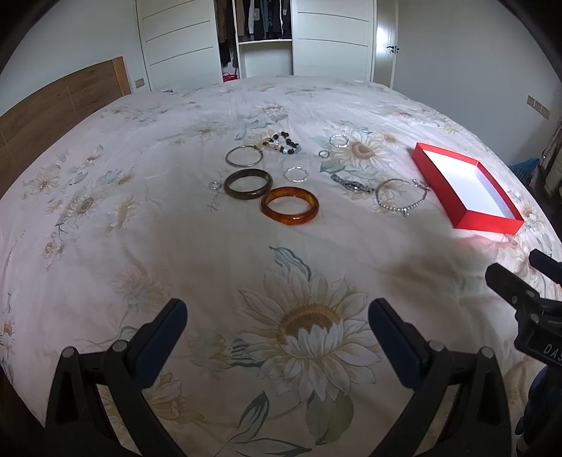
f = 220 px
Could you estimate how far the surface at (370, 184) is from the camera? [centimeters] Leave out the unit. 31.4
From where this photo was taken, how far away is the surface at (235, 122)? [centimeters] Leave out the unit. 49.7
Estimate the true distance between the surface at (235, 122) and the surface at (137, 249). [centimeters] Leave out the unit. 40.9
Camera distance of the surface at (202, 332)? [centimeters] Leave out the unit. 18.0
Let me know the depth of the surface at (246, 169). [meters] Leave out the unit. 0.351
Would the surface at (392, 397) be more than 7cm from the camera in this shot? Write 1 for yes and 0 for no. 1
